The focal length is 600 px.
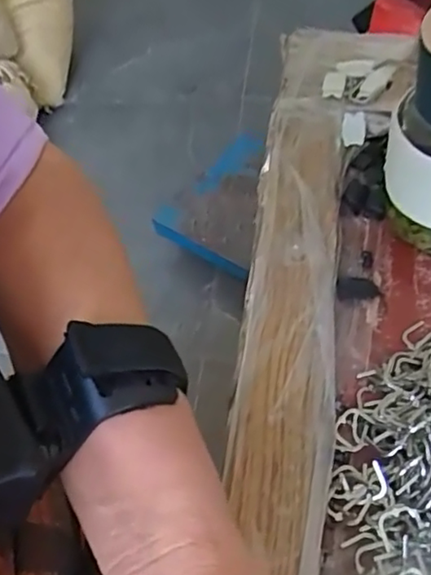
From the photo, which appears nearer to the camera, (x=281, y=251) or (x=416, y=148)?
(x=416, y=148)

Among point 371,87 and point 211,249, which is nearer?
point 371,87

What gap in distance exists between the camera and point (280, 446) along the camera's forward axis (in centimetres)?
26.2

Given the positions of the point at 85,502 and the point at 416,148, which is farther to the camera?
the point at 416,148

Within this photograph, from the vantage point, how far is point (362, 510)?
24.8 centimetres

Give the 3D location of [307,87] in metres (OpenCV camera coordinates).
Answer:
(0.063, -0.130, 0.426)

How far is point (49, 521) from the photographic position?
11.17 inches

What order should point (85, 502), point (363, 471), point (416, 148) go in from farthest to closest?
point (416, 148) > point (363, 471) > point (85, 502)

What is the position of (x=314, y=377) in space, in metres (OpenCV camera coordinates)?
(0.048, 0.043, 0.286)

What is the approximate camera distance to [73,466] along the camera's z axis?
0.680 feet

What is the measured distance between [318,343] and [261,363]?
0.099 ft

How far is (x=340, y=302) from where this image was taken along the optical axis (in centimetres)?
32.1

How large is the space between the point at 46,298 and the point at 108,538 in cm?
9.2

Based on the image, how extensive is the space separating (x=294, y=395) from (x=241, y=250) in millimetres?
968

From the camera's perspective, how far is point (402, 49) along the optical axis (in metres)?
0.436

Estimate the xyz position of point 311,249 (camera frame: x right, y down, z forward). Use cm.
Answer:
(5.3, -2.0, 33.2)

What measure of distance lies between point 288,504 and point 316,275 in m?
0.128

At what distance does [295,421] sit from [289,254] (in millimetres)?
101

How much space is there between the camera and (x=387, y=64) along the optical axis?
1.414 ft

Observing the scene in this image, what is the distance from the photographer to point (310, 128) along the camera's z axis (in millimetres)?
409

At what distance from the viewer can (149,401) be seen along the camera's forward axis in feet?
0.677

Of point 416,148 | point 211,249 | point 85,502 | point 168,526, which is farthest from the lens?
point 211,249

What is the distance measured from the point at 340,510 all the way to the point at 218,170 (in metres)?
1.297
